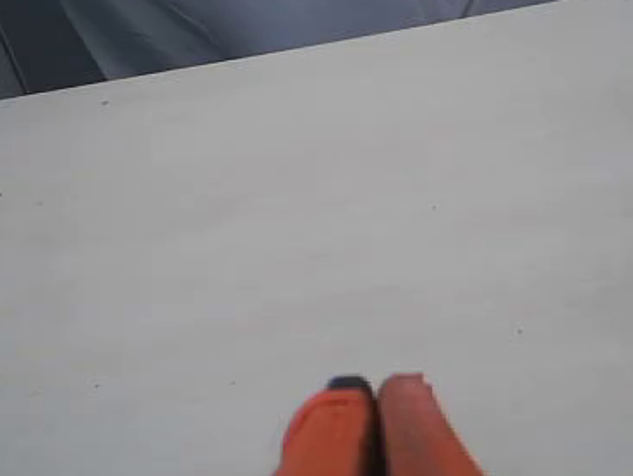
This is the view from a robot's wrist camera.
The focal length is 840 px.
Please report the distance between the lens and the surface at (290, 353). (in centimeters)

39.2

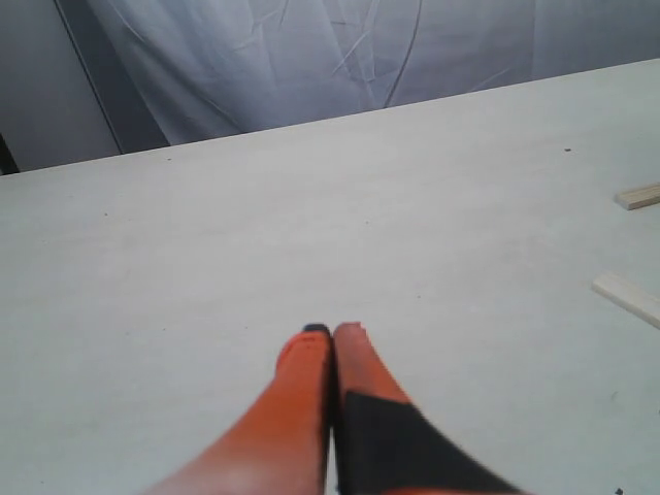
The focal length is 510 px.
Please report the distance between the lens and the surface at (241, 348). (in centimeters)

36.2

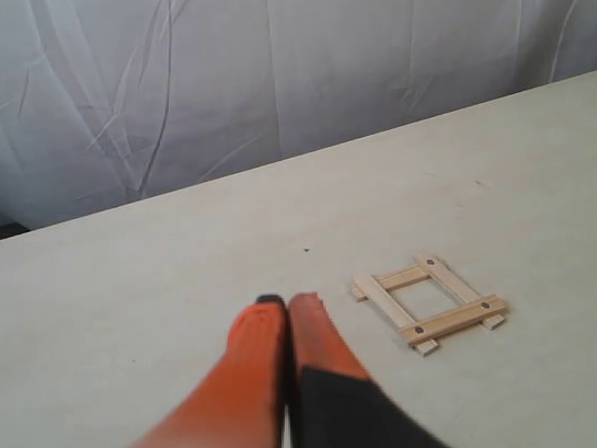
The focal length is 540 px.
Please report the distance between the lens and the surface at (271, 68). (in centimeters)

83.5

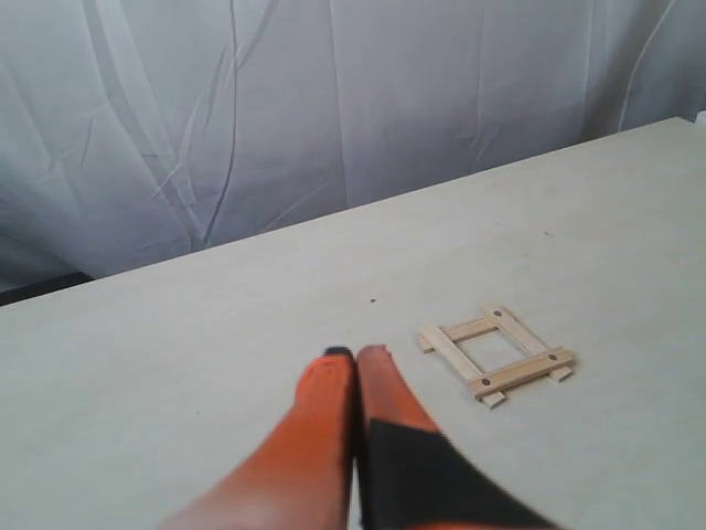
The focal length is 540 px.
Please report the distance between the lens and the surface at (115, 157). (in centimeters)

76.4

